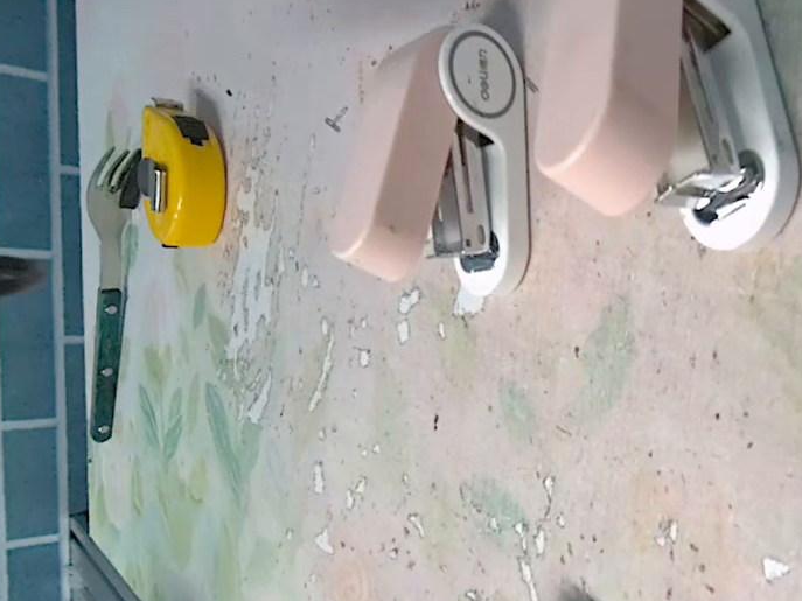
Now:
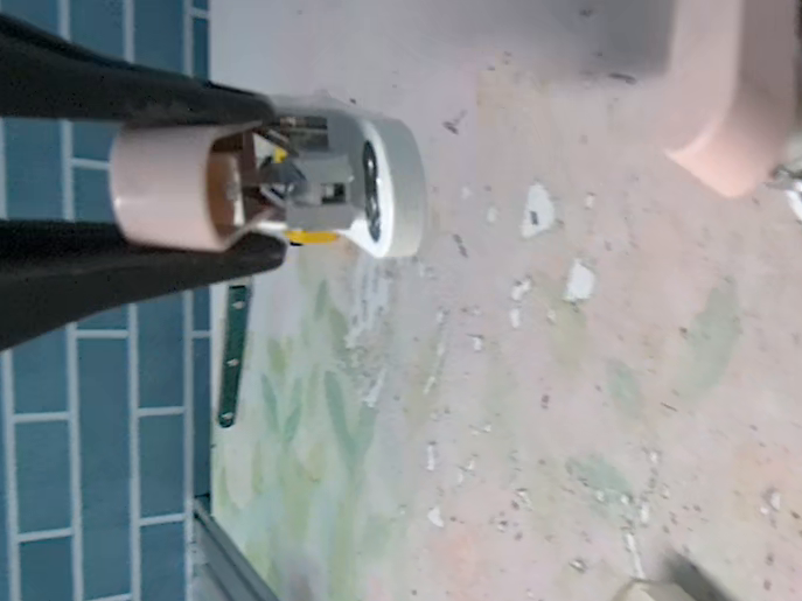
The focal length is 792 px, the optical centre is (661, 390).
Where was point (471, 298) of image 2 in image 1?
[357, 309]
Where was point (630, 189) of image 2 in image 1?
[521, 198]
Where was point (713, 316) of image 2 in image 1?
[608, 336]
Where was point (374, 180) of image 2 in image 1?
moved
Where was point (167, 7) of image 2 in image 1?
out of view
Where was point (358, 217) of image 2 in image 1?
moved
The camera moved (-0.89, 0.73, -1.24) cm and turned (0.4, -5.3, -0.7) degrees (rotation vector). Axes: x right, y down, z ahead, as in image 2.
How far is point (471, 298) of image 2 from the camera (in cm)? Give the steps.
Same point in image 1: (357, 309)
Lens distortion: small
Corrected for the turn = (357, 309) rotated by (-0.4, 5.3, 0.7) degrees = (440, 314)
Shift in x = 440 - 471 = -31 px
Pixels from centre = 440 - 661 = -221 px
Depth = (focal length × move right - pixels from centre × move ahead) / shift = (792 × (-0.89) - (-221) × (-1.24)) / (-31) = (-704.88 - 274.04) / (-31) = -978.92 / (-31) = 31.6 cm
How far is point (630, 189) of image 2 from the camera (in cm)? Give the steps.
Same point in image 1: (521, 198)
Lens distortion: small, but non-square pixels can throw off triangulation
Estimated depth ≈ 24.1 cm
